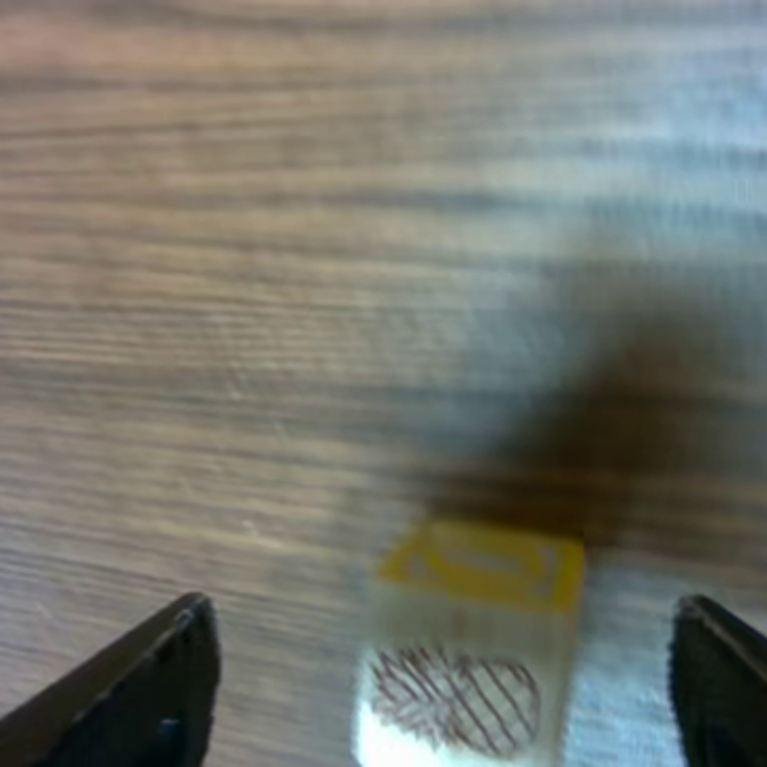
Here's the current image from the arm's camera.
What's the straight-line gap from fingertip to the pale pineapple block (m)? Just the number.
0.005
